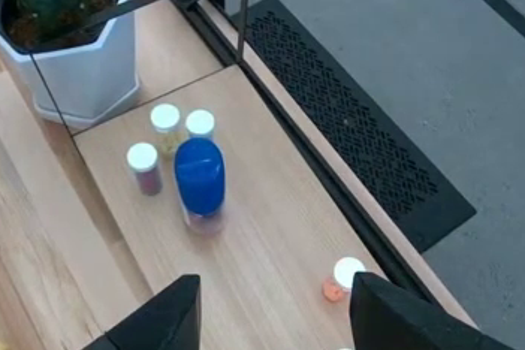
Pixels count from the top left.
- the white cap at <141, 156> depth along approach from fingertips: 32.2 centimetres
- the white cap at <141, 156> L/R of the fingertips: Left
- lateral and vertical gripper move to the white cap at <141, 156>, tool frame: 8.9 centimetres left / 5.0 centimetres down
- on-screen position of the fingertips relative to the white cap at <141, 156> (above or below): Below
